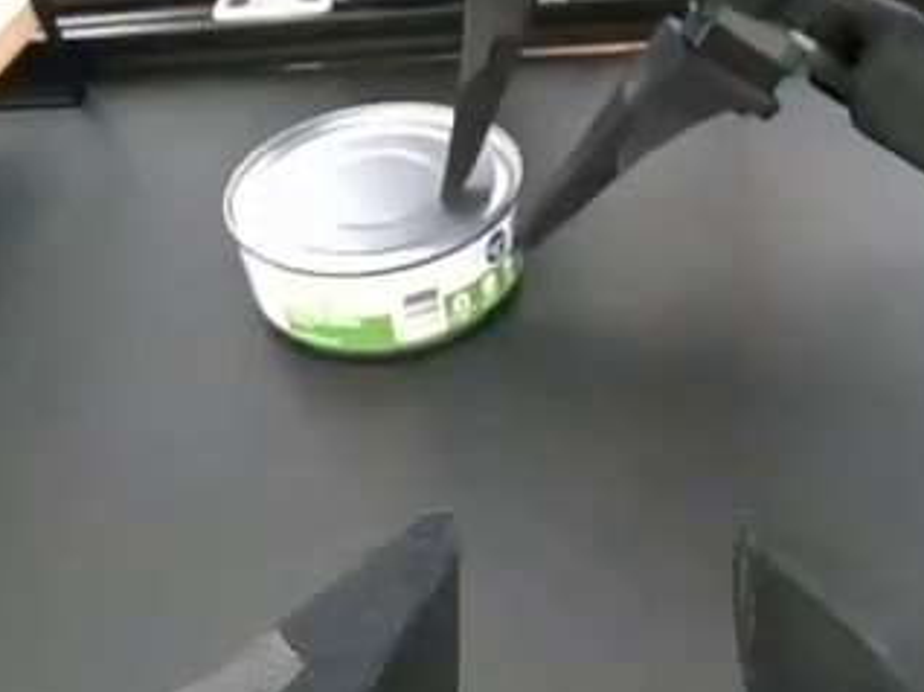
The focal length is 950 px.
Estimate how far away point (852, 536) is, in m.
0.21
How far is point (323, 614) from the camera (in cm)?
7.9
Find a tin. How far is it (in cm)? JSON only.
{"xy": [379, 222], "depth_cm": 25.6}
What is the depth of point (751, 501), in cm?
22.5
